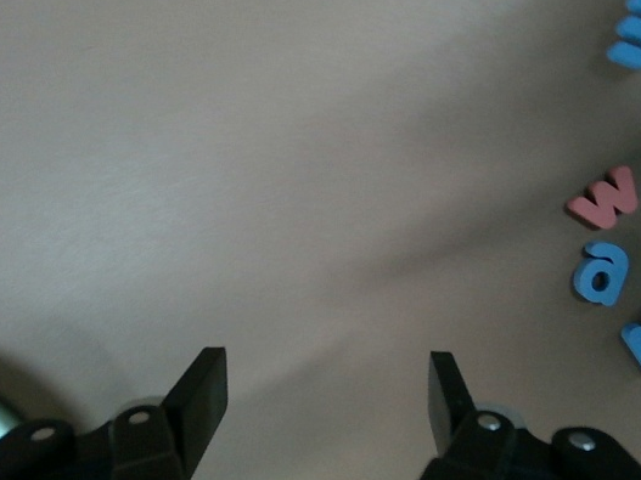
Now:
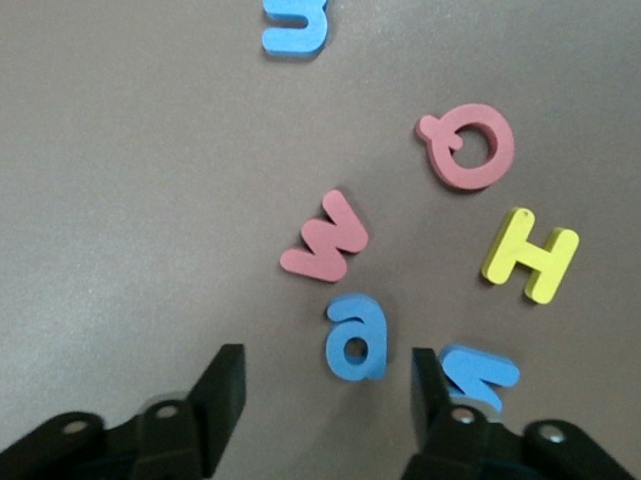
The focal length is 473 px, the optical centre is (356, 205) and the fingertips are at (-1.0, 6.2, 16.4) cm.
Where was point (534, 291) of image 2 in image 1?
out of view
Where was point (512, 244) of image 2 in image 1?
out of view
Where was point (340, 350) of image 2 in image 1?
[590, 277]
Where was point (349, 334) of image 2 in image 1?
[600, 268]
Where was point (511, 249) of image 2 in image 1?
out of view
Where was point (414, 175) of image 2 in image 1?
out of view
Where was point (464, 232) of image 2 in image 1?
out of view
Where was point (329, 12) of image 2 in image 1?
out of view
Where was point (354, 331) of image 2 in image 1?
[604, 267]
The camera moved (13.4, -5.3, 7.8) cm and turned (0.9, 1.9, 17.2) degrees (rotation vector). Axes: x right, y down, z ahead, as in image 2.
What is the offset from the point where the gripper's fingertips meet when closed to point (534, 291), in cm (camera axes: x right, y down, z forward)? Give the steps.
Same point in image 1: out of view, so can't triangulate
Depth by eye ≈ 18.8 cm
Right of the camera = (x - centre x) × depth / focal length = (534 - 356) × 18.8 / 473 = 7.1 cm
Down from the camera = (y - centre y) × depth / focal length = (291 - 205) × 18.8 / 473 = 3.4 cm
Offset = (right, down, depth) - fingertips = (7.1, 3.4, 18.8) - (-1.0, 6.2, 16.4) = (8.1, -2.8, 2.4) cm
If I closed now, would that point be between the fingertips? no
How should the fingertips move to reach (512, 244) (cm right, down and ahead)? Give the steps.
Same point in image 1: out of view, so can't triangulate
Depth by eye ≈ 18.6 cm
Right of the camera = (x - centre x) × depth / focal length = (512 - 356) × 18.6 / 473 = 6.1 cm
Down from the camera = (y - centre y) × depth / focal length = (244 - 205) × 18.6 / 473 = 1.5 cm
Offset = (right, down, depth) - fingertips = (6.1, 1.5, 18.6) - (-1.0, 6.2, 16.4) = (7.1, -4.7, 2.2) cm
If I closed now, would that point be between the fingertips? no
